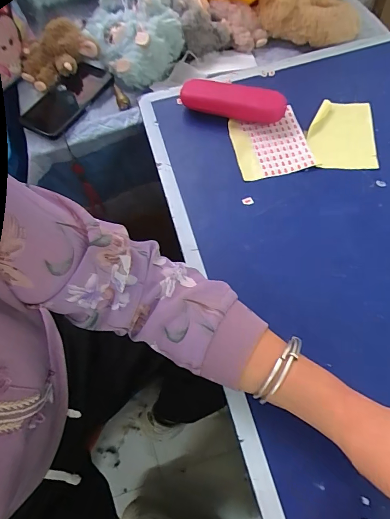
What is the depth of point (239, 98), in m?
0.504
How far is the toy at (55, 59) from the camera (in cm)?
58.8
